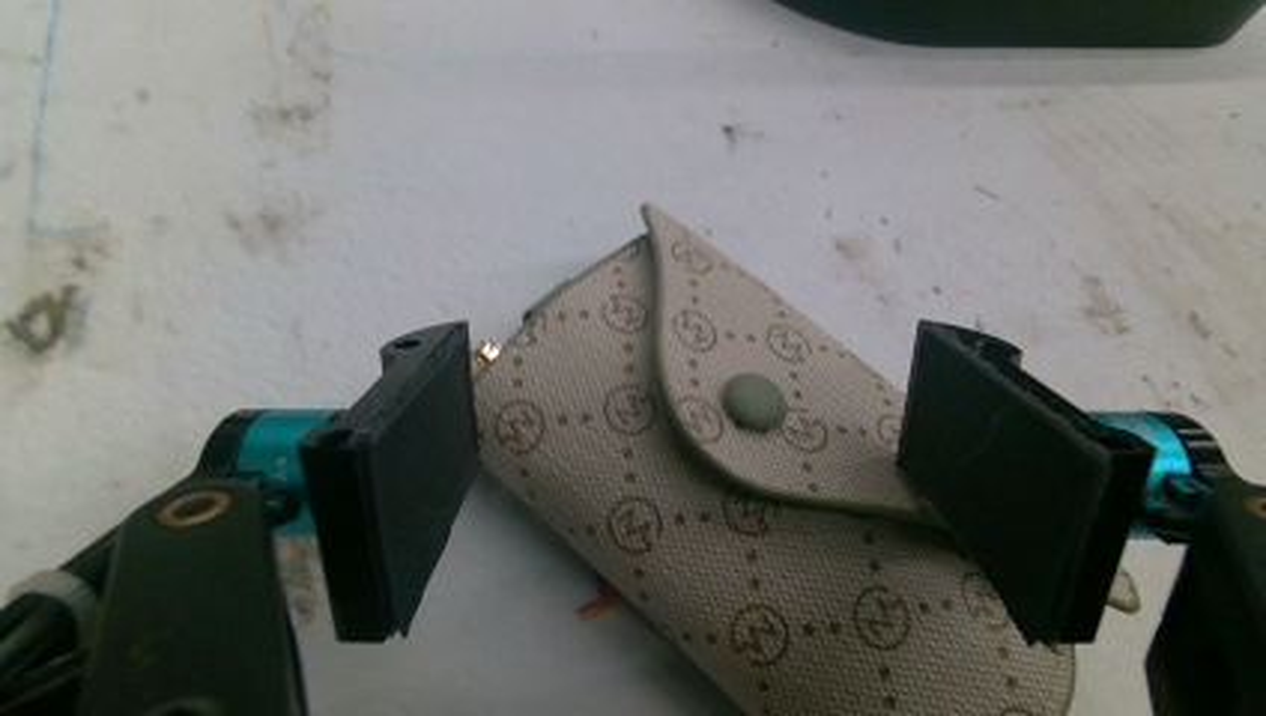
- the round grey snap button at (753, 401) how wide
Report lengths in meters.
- 0.010 m
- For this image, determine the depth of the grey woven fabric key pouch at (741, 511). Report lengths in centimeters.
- 10.0 cm
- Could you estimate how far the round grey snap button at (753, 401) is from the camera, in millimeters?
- 104 mm
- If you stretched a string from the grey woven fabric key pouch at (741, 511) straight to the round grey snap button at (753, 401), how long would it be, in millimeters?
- 17 mm
